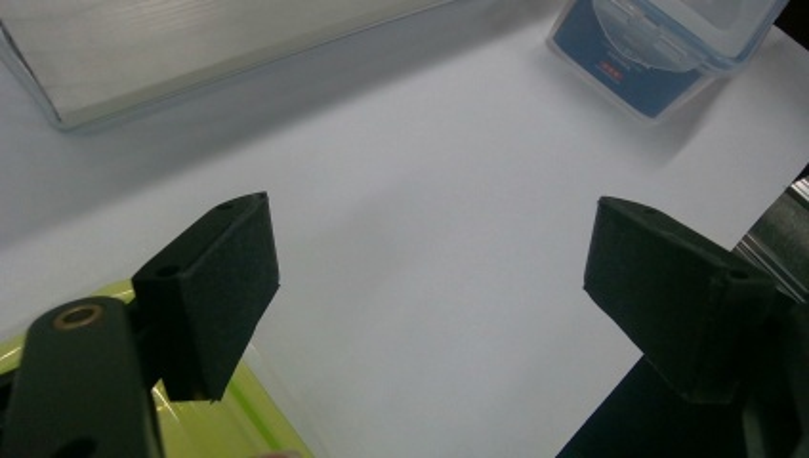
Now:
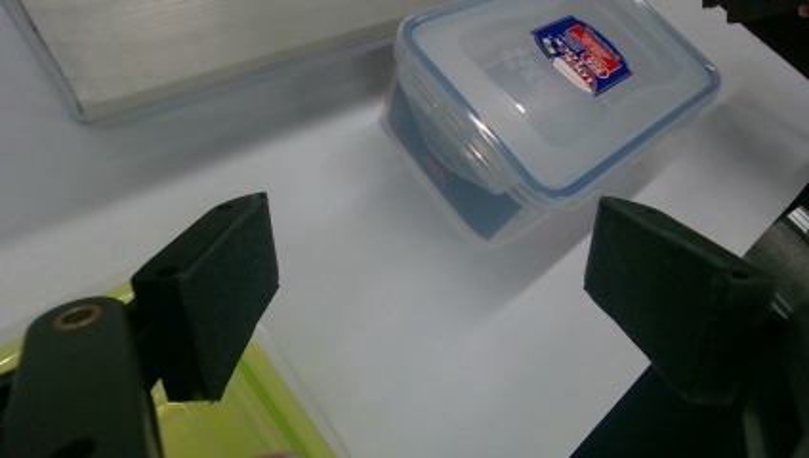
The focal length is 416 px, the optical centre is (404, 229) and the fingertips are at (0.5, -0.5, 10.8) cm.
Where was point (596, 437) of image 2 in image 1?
[590, 431]
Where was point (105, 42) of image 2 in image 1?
[82, 49]
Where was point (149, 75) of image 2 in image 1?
[128, 79]
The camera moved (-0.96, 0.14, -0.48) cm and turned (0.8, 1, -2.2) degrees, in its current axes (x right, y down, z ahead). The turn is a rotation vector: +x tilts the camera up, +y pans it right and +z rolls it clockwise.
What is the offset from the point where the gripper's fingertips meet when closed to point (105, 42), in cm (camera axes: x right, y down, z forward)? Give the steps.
Same point in image 1: (82, 49)
Lens distortion: small
Without the rotation = (82, 49) rotated by (-0.8, -1, 2.2) degrees = (79, 41)
Disparity in x = 79 - 105 = -26 px
Pixels from centre = 79 - 404 = -325 px
Depth = (focal length * move right - pixels from centre * move ahead) / disparity = (416 * (-0.96) - (-325) * (-0.48)) / (-26) = (-399.36 - 156) / (-26) = -555.36 / (-26) = 21.4 cm
Right of the camera: about -15.6 cm
Down from the camera: about -9.7 cm
From the fingertips = (right, down, depth) - fingertips = (-15.6, -9.7, 21.4) - (0.5, -0.5, 10.8) = (-16.1, -9.2, 10.6) cm
Between the fingers? no
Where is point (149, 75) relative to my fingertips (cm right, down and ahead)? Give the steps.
Same point in image 1: (128, 79)
Lens distortion: small
Without the rotation = (128, 79) rotated by (-0.8, -1, 2.2) degrees = (125, 73)
Disparity in x = 125 - 149 = -24 px
Pixels from centre = 125 - 404 = -279 px
Depth = (focal length * move right - pixels from centre * move ahead) / disparity = (416 * (-0.96) - (-279) * (-0.48)) / (-24) = (-399.36 - 133.92) / (-24) = -533.28 / (-24) = 22.2 cm
Right of the camera: about -13.8 cm
Down from the camera: about -8.3 cm
From the fingertips = (right, down, depth) - fingertips = (-13.8, -8.3, 22.2) - (0.5, -0.5, 10.8) = (-14.3, -7.8, 11.4) cm
Between the fingers? no
